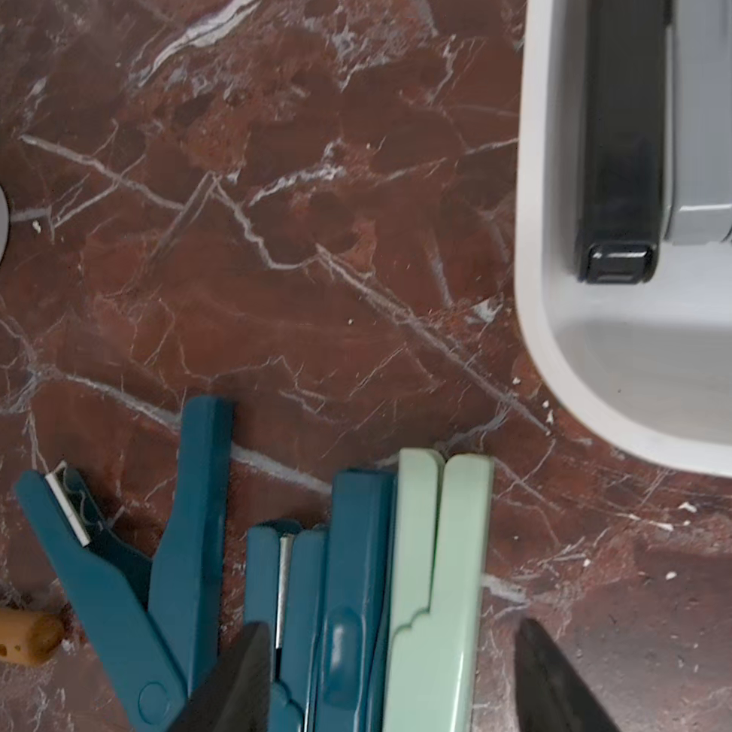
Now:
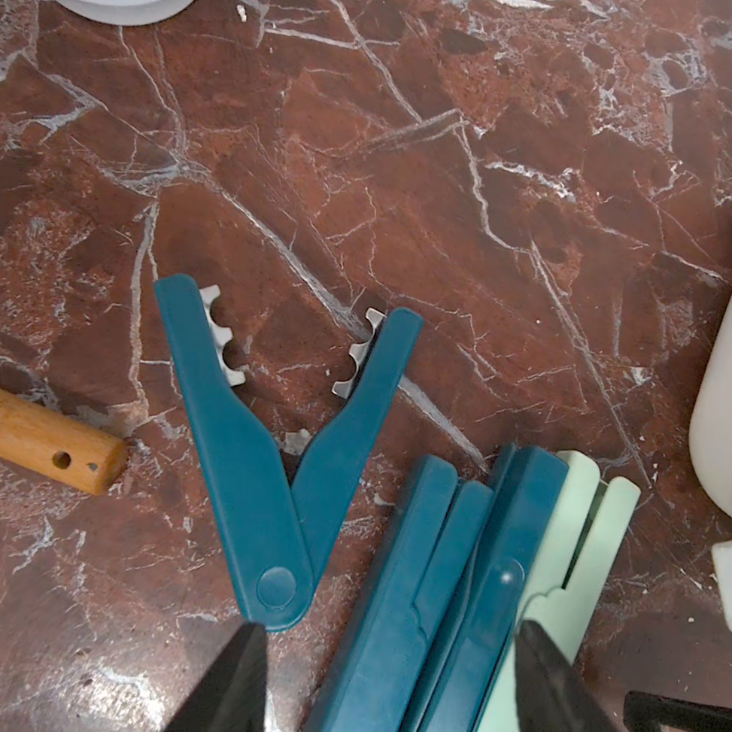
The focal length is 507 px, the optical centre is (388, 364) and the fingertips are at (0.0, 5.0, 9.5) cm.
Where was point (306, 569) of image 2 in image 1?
[173, 677]
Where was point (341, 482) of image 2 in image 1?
[187, 585]
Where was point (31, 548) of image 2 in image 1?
[37, 712]
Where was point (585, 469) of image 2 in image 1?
[417, 467]
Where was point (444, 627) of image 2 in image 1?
[314, 694]
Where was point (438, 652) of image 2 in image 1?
[309, 724]
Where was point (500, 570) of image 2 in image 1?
[332, 625]
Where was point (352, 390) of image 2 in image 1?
[176, 497]
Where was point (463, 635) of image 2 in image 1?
[320, 700]
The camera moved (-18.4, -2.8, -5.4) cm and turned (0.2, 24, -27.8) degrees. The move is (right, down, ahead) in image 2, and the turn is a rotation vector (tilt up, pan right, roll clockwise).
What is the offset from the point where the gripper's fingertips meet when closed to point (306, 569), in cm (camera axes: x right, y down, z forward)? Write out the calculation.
Same point in image 1: (173, 677)
Lens distortion: small
Without the rotation = (173, 677) rotated by (-0.2, -24, 27.8) degrees = (-357, 556)
Parallax in x = -357 − 306 = -663 px
Pixels from centre = -357 − 388 = -745 px
Depth = (focal length × move right − pixels from centre × move ahead) / parallax = (507 × (-18.4) − (-745) × (-5.4)) / (-663) = (-9328.8 − 4023) / (-663) = -13351.8 / (-663) = 20.1 cm
Right of the camera ≈ -3.3 cm
Down from the camera ≈ 7.7 cm
From the fingertips = (right, down, depth) − fingertips = (-3.3, 7.7, 20.1) − (0.0, 5.0, 9.5) = (-3.3, 2.7, 10.6) cm
Is that point where the fingertips would close? no
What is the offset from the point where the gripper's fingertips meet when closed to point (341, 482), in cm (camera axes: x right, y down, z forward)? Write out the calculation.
Same point in image 1: (187, 585)
Lens distortion: small
Without the rotation = (187, 585) rotated by (-0.2, -24, 27.8) degrees = (-253, 443)
Parallax in x = -253 − 341 = -594 px
Pixels from centre = -253 − 388 = -641 px
Depth = (focal length × move right − pixels from centre × move ahead) / parallax = (507 × (-18.4) − (-641) × (-5.4)) / (-594) = (-9328.8 − 3461.4) / (-594) = -12790.2 / (-594) = 21.5 cm
Right of the camera ≈ -2.0 cm
Down from the camera ≈ 4.7 cm
From the fingertips = (right, down, depth) − fingertips = (-2.0, 4.7, 21.5) − (0.0, 5.0, 9.5) = (-2.0, -0.3, 12.0) cm
Is that point where the fingertips would close? no
